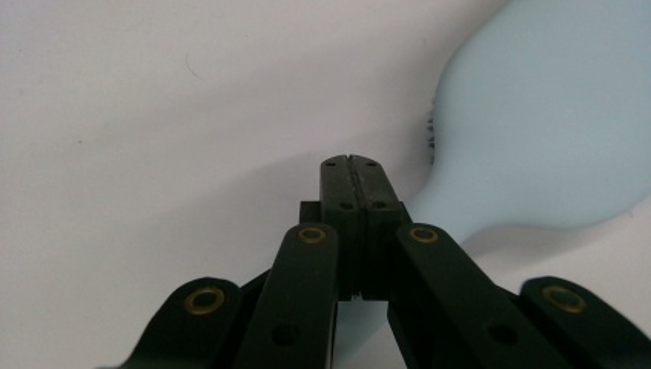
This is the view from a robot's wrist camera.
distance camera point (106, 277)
131 mm
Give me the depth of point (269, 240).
132 mm
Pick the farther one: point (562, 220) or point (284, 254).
point (562, 220)
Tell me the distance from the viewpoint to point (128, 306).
129 mm
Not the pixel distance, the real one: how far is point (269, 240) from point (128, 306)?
61 mm
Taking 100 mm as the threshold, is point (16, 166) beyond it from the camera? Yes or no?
yes
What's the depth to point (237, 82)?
145 mm
